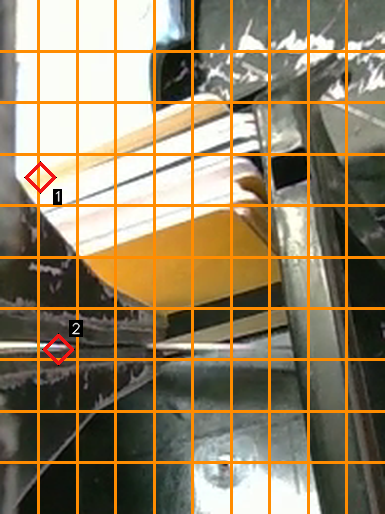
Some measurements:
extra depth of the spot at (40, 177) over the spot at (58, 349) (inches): 3.9
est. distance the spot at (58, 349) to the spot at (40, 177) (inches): 4.2
